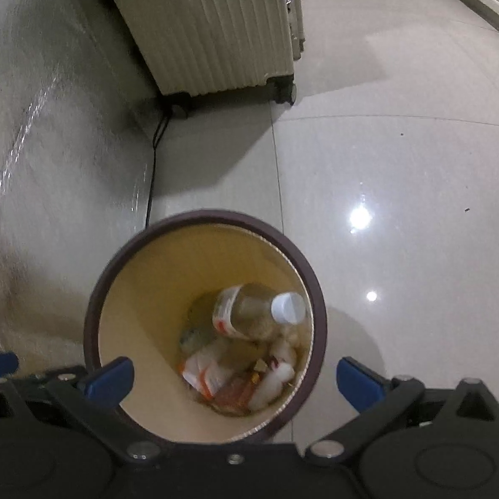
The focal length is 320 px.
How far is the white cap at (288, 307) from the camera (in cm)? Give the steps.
Real size ≈ 3.1 cm
Edges: (288, 292), (288, 323)
Apparent size = 323 − 292 = 31 px
Distance from the camera = focal length × real size / apparent size = 320 × 3.1 / 31 = 32.0 cm
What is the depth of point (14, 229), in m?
0.292
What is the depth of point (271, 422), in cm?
25.2
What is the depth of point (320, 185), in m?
0.609
